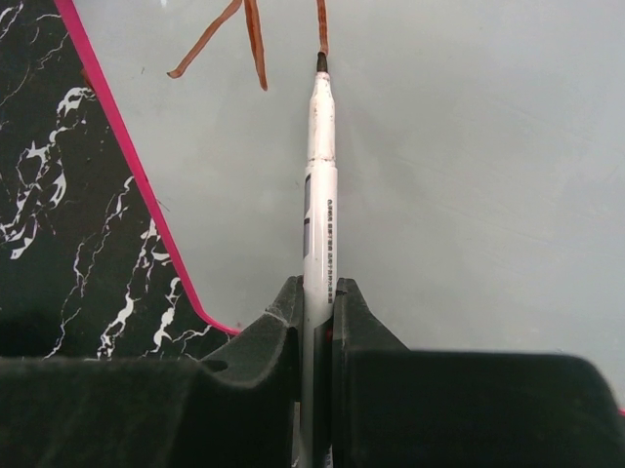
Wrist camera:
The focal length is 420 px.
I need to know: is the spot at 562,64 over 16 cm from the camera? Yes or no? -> No
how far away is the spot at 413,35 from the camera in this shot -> 12 cm
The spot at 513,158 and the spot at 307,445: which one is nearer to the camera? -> The spot at 307,445
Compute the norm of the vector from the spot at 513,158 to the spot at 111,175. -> 31 cm
